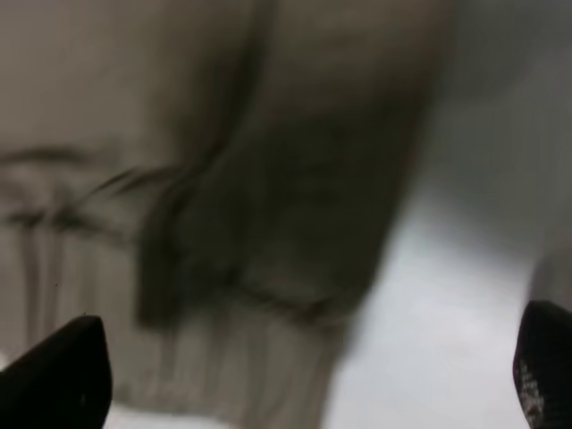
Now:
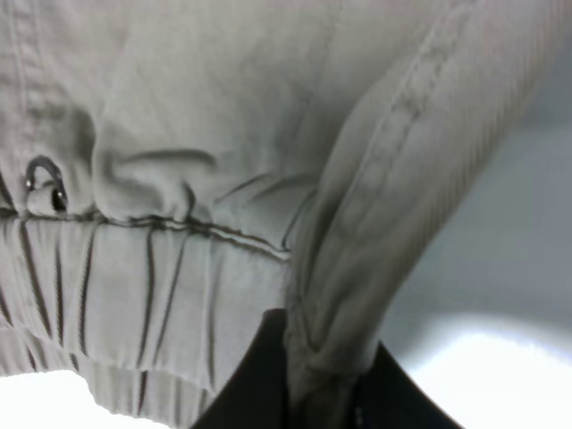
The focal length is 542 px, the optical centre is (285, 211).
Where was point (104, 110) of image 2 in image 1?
out of view
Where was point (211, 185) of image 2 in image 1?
[77, 184]
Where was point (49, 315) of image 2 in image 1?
out of view
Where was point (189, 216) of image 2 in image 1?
[61, 215]
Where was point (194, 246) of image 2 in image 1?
[68, 242]
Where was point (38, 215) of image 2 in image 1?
out of view
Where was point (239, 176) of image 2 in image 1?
[103, 174]
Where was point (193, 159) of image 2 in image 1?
[58, 161]
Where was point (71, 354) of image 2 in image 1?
out of view
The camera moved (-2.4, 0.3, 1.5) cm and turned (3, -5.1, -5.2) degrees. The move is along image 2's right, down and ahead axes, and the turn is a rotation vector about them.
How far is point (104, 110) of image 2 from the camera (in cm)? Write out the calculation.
Match in image 1: out of view, so can't triangulate
Depth by eye ≈ 15.6 cm
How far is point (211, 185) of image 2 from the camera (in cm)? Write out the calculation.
Match in image 1: (77, 184)
Lens distortion: small
Corrected for the turn = (77, 184) rotated by (-3, 5.1, 5.2) degrees = (133, 197)
Parallax in x = 133 - 211 = -78 px
Pixels from centre = 133 - 285 = -152 px
Depth = (focal length * move right - pixels from centre * move ahead) / parallax = (542 * (-2.4) - (-152) * 1.5) / (-78) = (-1300.8 - (-228)) / (-78) = -1072.8 / (-78) = 13.8 cm
